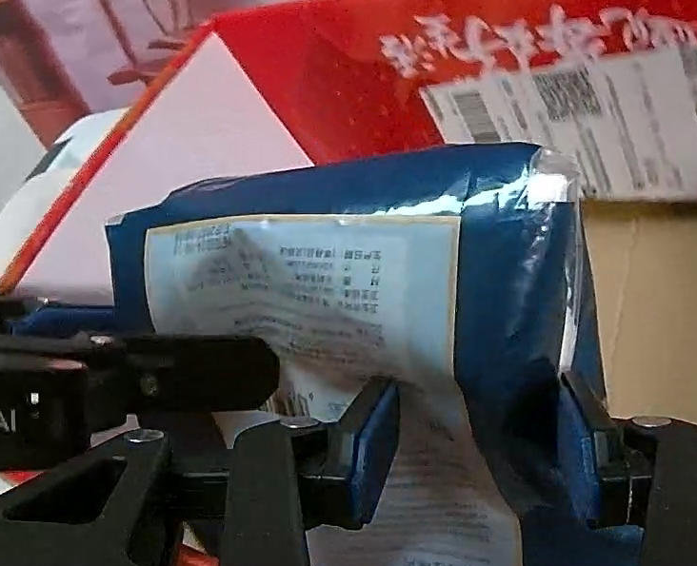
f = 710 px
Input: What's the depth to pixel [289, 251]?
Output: about 14.5 centimeters
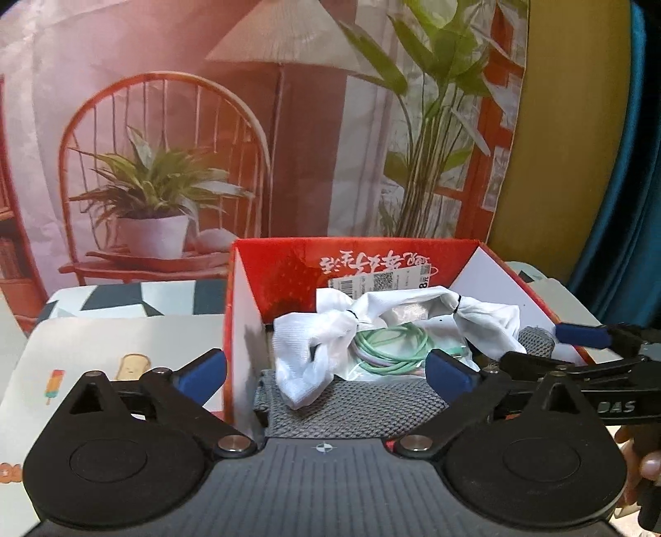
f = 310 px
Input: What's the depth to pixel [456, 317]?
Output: about 26.8 centimeters
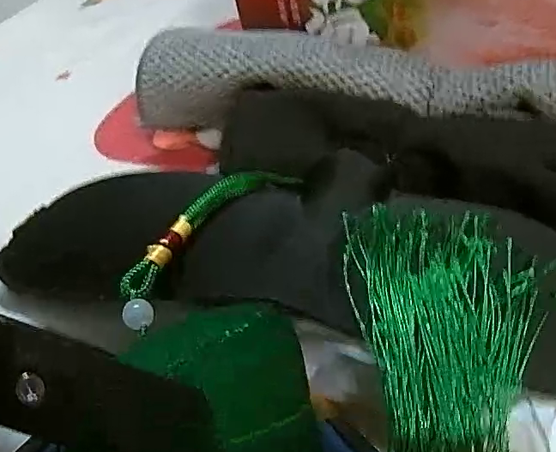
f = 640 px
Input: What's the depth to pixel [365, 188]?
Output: about 21.9 centimeters
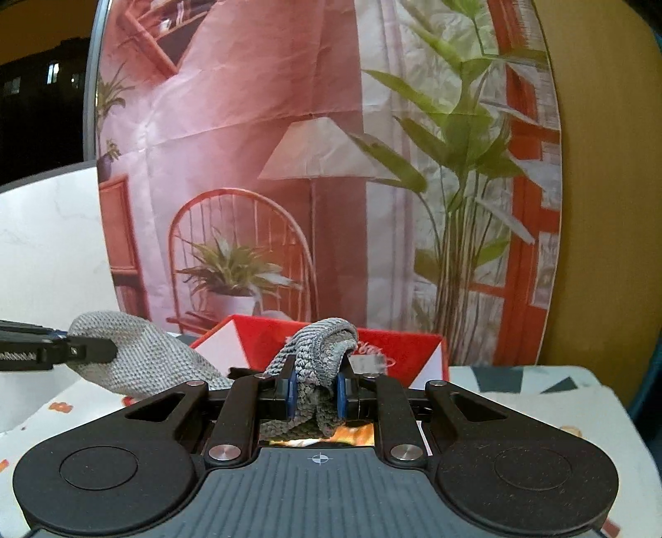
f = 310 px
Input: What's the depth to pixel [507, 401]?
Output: about 38.8 centimeters
